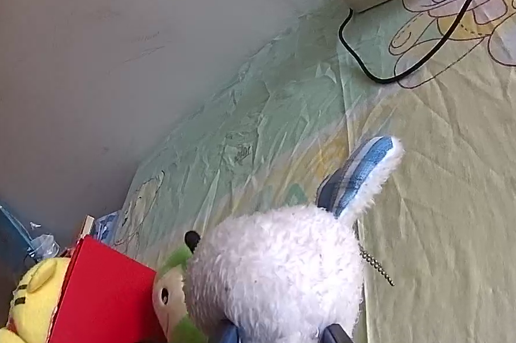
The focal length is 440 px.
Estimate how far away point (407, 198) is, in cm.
27.5
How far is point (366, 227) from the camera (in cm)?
29.1
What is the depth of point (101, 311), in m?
0.33
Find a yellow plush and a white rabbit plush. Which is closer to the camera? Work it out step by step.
Yellow plush: pixel (21, 340), depth ≈ 28.8 cm
White rabbit plush: pixel (284, 272), depth ≈ 13.4 cm
Compare the depths: 13.4 < 28.8
Closer to the camera: white rabbit plush
